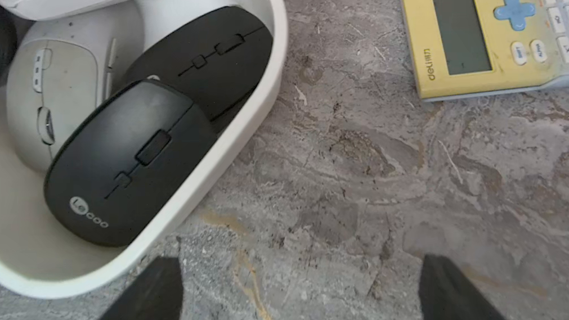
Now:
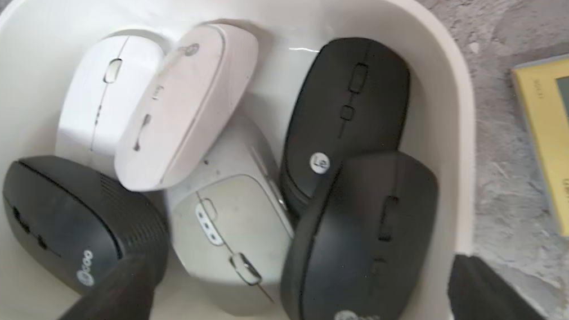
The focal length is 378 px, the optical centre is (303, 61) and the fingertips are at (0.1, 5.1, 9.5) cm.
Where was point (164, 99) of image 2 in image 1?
out of view
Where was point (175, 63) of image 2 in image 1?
out of view
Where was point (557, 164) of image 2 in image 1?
[421, 39]
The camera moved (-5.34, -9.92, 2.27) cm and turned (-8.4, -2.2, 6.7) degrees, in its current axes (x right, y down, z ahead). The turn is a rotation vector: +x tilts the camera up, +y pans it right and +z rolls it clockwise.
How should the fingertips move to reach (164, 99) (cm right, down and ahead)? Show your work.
Same point in image 1: out of view, so can't triangulate
Depth ≈ 19.1 cm
Right of the camera = (x - centre x) × depth / focal length = (164 - 303) × 19.1 / 378 = -7.0 cm
Down from the camera = (y - centre y) × depth / focal length = (99 - 61) × 19.1 / 378 = 1.9 cm
Offset = (right, down, depth) - fingertips = (-7.0, 1.9, 19.1) - (0.1, 5.1, 9.5) = (-7.1, -3.2, 9.6) cm
Between the fingers? no
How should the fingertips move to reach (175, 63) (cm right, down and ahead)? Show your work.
Same point in image 1: out of view, so can't triangulate
Depth ≈ 20.1 cm
Right of the camera = (x - centre x) × depth / focal length = (175 - 303) × 20.1 / 378 = -6.8 cm
Down from the camera = (y - centre y) × depth / focal length = (63 - 61) × 20.1 / 378 = 0.1 cm
Offset = (right, down, depth) - fingertips = (-6.8, 0.1, 20.1) - (0.1, 5.1, 9.5) = (-6.9, -5.0, 10.6) cm
Between the fingers? no
